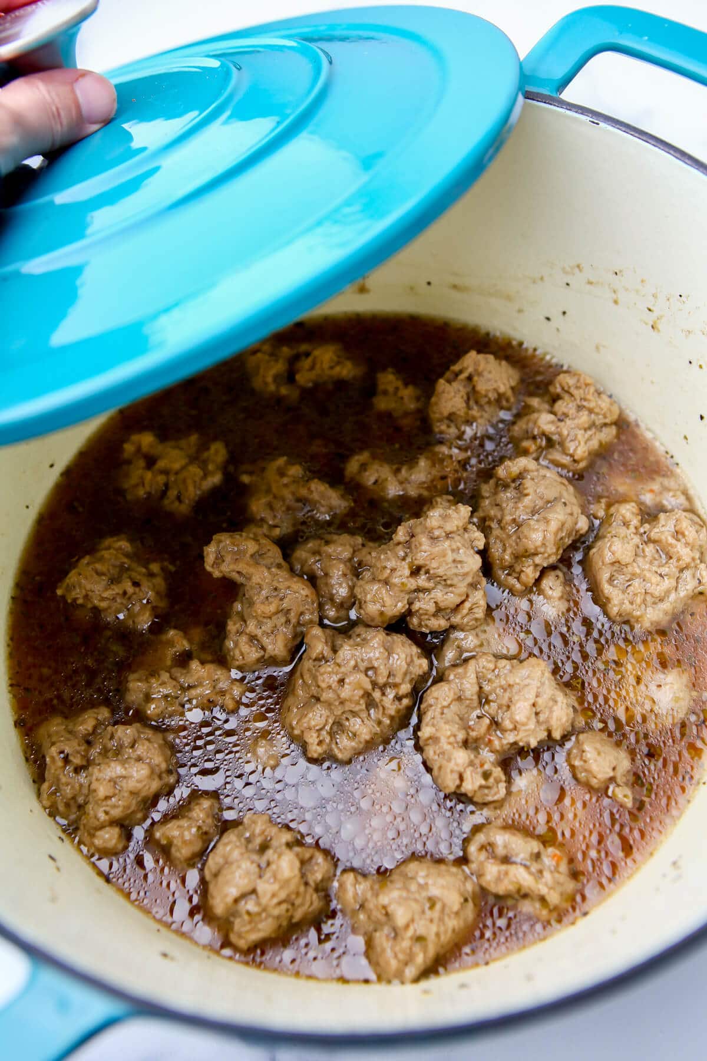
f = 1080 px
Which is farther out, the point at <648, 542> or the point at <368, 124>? the point at <648, 542>
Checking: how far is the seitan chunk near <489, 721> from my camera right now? 355 mm
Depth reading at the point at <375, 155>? 300 mm
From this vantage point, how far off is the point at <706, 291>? 402 mm
